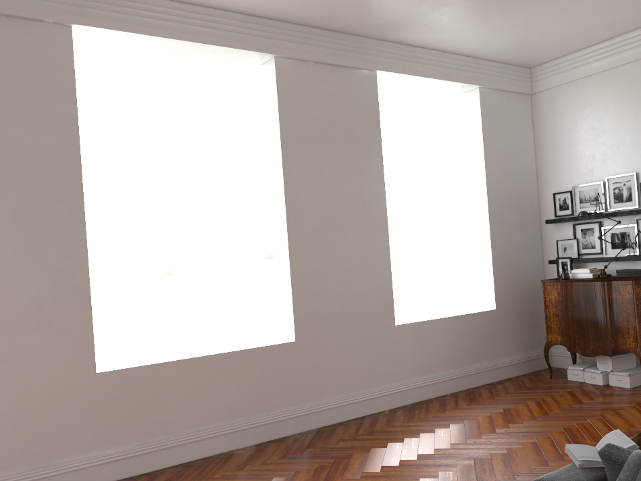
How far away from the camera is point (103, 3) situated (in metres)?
4.97

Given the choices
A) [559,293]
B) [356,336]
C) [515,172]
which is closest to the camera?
[356,336]

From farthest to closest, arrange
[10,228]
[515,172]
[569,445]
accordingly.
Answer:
[515,172]
[10,228]
[569,445]

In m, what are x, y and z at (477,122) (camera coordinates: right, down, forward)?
(1.97, -1.48, 7.52)

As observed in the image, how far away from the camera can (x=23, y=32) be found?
4661 mm

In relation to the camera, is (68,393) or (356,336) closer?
(68,393)

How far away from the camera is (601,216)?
7083 millimetres

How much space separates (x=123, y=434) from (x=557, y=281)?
5.06 metres

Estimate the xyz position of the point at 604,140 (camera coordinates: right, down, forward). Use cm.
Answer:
(342, -120, 720)

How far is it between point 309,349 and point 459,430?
1.60 meters

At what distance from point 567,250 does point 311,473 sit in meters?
4.72

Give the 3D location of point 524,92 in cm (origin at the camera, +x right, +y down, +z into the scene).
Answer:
(270, -195, 793)

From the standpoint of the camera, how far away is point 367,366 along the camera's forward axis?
624cm

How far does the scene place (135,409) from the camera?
4905mm

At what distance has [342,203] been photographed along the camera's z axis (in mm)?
6207

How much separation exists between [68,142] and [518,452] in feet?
14.2

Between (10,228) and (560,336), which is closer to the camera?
(10,228)

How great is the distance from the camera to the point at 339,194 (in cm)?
619

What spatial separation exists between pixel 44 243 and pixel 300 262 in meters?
2.30

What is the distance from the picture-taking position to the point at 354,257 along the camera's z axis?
625 cm

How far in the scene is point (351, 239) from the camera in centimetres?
624

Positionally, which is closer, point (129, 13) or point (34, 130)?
point (34, 130)

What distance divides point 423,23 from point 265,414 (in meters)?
4.22
